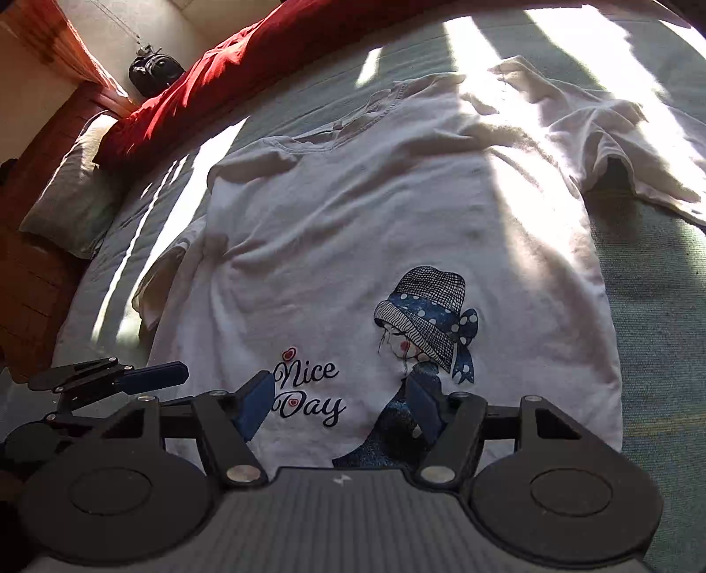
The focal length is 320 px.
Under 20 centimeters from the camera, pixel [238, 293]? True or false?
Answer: false
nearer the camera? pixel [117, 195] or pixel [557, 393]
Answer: pixel [557, 393]
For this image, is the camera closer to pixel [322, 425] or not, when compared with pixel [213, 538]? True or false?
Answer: false
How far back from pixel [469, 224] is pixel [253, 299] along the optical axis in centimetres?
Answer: approx. 9.3 centimeters
